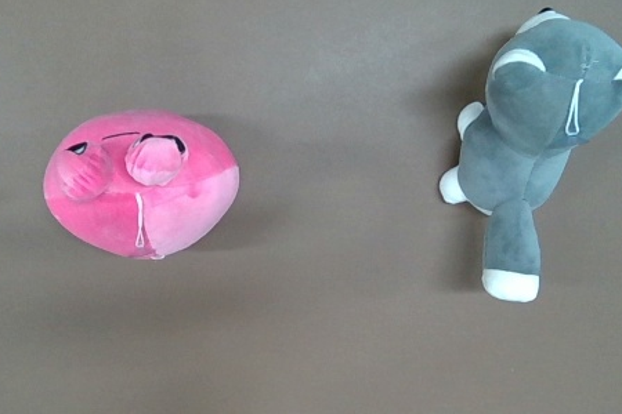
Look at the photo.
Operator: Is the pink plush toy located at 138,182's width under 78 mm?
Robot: nope
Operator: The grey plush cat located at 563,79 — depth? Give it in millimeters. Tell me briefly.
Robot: Estimated at 437 mm.
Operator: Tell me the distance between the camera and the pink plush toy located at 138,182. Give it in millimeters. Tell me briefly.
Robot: I'd estimate 463 mm.
